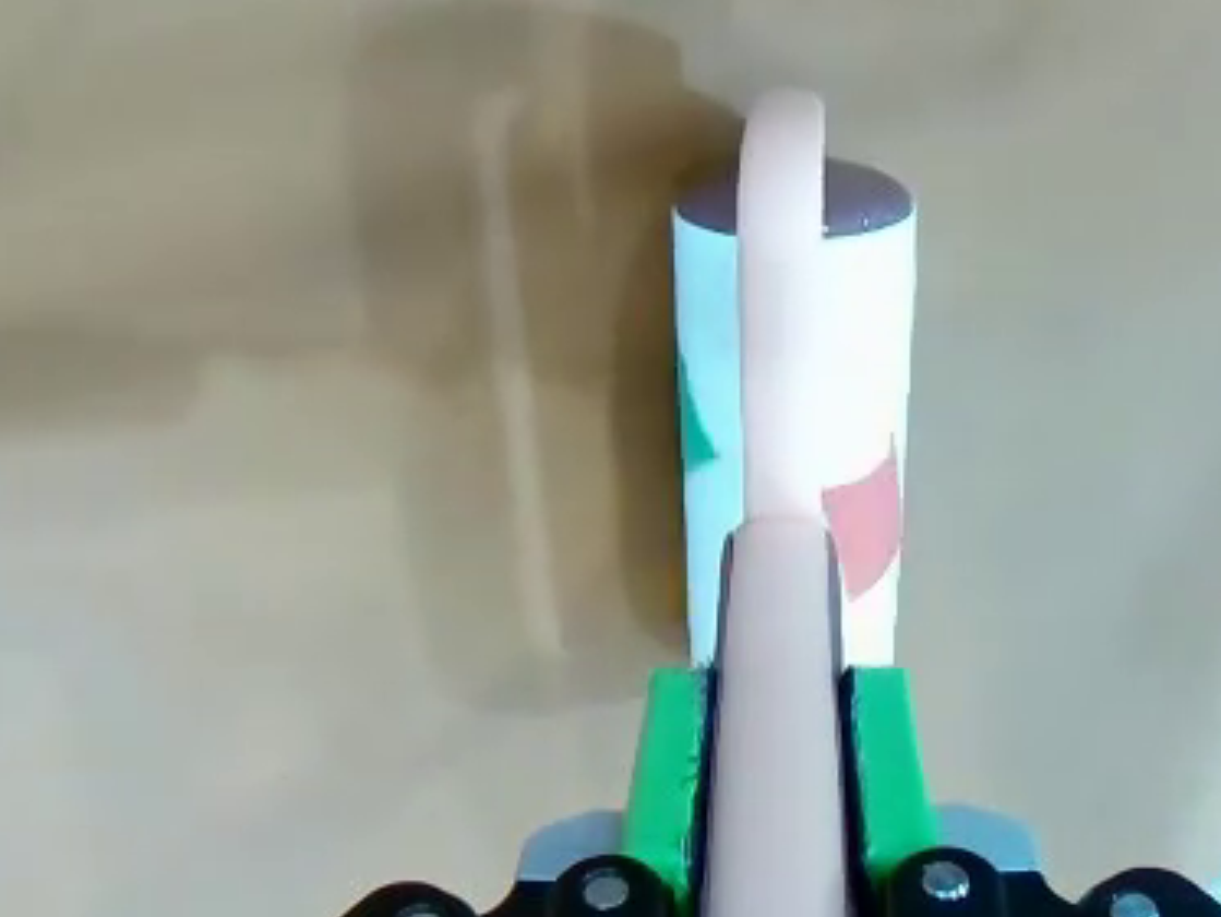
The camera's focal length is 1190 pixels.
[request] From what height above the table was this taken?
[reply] Approximately 16.8 cm
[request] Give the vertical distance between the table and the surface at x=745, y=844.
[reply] Approximately 10.2 cm
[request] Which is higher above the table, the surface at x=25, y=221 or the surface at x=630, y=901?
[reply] The surface at x=630, y=901
